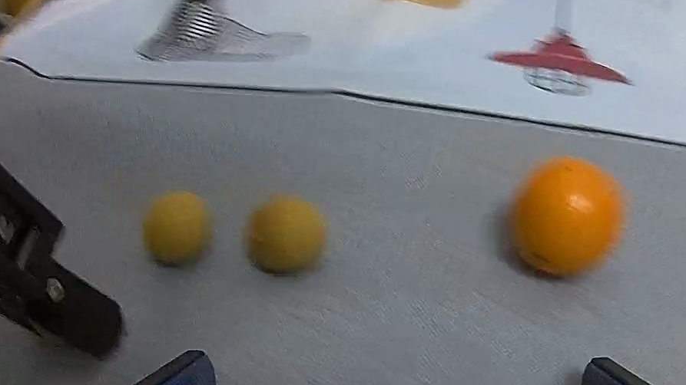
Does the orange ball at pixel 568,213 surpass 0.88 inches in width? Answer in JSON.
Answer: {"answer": true}
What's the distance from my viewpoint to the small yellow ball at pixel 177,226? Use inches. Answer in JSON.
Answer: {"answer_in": 7.7}
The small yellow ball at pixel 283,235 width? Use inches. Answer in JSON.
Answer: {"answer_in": 1.1}
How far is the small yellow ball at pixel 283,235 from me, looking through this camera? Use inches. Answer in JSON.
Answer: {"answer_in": 7.4}
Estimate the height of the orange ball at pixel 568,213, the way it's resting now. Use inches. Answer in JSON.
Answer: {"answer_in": 1.1}
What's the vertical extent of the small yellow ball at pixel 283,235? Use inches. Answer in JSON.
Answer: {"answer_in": 0.7}
